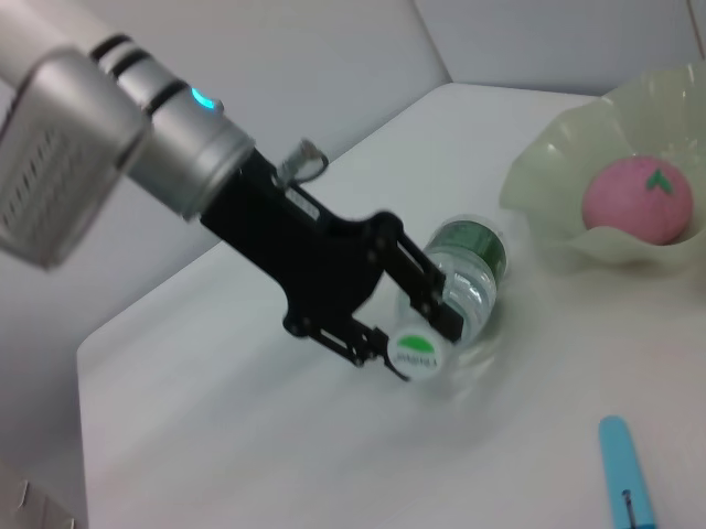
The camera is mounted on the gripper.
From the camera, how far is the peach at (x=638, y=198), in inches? That's 16.6 in.
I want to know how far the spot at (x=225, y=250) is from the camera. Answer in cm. That's 83.0 cm.
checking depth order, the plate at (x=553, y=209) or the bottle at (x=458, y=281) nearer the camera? The bottle, it seems.
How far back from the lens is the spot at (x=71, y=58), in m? It's roughly 0.290 m from the lens.
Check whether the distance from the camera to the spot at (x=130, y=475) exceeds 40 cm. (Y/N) Y.
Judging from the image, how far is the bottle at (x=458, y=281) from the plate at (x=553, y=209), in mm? Straight line: 114 mm.
